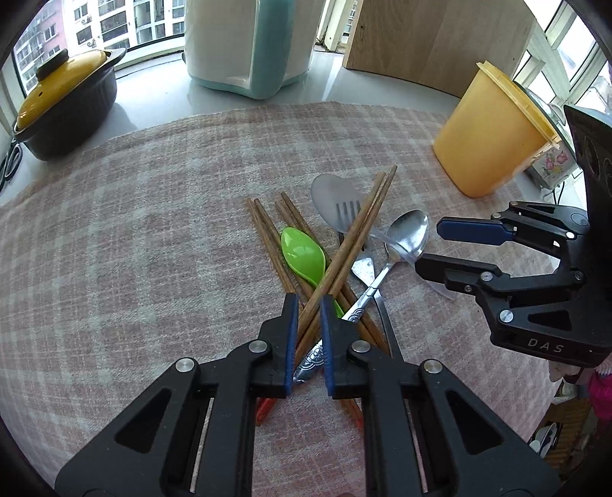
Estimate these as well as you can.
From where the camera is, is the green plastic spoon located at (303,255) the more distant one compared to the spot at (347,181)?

Nope

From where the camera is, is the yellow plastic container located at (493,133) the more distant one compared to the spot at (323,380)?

Yep

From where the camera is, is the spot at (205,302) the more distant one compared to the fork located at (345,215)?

Nope

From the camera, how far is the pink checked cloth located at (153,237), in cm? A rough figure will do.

~15 centimeters

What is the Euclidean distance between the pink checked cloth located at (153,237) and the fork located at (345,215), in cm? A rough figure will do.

~14 centimeters

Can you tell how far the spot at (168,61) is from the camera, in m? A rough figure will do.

~0.25 meters

